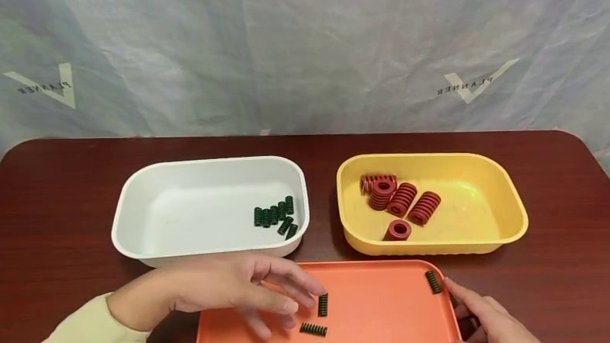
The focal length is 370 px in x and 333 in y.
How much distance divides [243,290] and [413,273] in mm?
239

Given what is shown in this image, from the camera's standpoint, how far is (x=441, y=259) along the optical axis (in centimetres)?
49.0

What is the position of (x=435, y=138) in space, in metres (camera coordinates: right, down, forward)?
(0.238, -0.067, 0.670)

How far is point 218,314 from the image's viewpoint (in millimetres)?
436

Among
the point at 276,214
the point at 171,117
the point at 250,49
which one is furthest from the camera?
the point at 171,117

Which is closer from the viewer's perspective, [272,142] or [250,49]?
[250,49]

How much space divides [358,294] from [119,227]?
0.311m

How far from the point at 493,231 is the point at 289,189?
0.980 ft

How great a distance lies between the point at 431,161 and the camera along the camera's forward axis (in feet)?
1.876

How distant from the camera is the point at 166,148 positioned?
2.123 feet

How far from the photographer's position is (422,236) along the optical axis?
0.500 meters

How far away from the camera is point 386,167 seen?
0.561 m

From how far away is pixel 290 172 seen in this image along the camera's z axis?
22.08 inches

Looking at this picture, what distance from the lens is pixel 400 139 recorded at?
26.71 inches

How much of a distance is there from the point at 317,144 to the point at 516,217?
339mm

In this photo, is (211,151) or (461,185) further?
(211,151)

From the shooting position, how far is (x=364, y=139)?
0.678m

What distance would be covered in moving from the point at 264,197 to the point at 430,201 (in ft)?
0.799

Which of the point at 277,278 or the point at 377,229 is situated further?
the point at 377,229

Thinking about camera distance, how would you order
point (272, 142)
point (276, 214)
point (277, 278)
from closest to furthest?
1. point (277, 278)
2. point (276, 214)
3. point (272, 142)

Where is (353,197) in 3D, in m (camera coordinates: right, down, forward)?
(0.075, 0.044, 0.561)

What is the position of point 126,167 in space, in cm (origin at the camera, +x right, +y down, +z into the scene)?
(-28.9, -0.7, 60.7)

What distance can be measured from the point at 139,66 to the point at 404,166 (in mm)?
407
